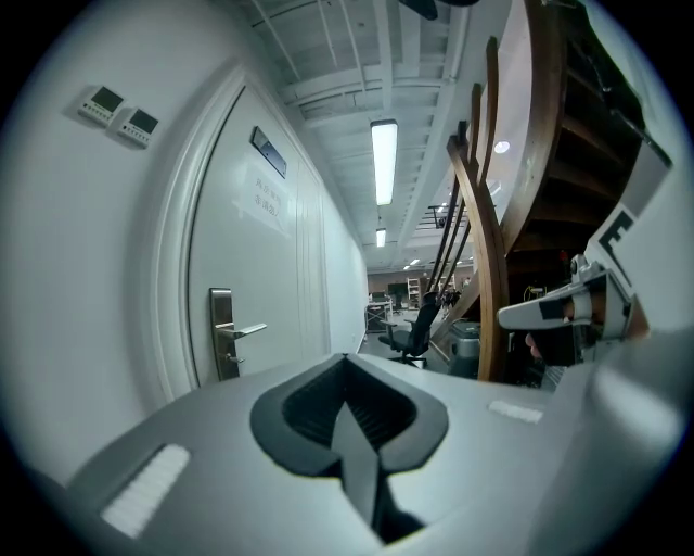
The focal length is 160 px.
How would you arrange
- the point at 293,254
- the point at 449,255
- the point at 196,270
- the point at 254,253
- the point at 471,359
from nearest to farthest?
the point at 196,270 < the point at 254,253 < the point at 293,254 < the point at 471,359 < the point at 449,255

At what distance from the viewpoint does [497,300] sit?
0.797m

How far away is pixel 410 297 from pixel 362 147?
330.7 cm

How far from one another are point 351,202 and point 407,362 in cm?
239.6

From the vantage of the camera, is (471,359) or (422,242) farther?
(422,242)

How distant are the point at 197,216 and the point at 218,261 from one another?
5.09 inches

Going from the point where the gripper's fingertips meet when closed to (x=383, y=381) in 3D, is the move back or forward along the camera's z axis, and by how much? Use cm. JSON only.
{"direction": "back", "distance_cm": 3.9}

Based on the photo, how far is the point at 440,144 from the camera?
1059 millimetres

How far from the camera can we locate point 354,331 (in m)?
2.204

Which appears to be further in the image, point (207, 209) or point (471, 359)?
point (471, 359)

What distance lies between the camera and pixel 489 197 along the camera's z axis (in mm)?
834

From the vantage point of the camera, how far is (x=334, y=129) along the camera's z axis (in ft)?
3.720

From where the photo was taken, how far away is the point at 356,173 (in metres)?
1.741

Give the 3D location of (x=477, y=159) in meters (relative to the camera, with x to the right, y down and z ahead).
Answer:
(0.947, -0.855, 0.824)

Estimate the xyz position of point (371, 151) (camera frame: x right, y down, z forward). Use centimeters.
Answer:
(26.4, -128.6, 140.6)

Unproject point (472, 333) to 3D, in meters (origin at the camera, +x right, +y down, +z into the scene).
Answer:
(1.062, 0.467, 1.132)

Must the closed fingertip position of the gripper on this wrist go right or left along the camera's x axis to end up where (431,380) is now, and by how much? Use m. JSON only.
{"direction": "right", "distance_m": 0.033}

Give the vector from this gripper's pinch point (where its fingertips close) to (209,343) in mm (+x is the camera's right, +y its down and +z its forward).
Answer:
(-348, 111, 216)

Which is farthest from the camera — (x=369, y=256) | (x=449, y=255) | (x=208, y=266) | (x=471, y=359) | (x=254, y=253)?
(x=369, y=256)

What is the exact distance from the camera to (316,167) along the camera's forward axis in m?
1.178

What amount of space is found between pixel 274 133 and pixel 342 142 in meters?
0.934

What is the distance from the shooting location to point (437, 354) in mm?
2143

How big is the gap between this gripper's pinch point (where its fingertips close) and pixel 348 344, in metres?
1.858

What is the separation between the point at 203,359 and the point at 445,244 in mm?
2069

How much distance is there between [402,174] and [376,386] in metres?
2.248

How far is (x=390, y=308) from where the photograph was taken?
12.229ft

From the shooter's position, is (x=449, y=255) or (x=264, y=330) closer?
(x=264, y=330)
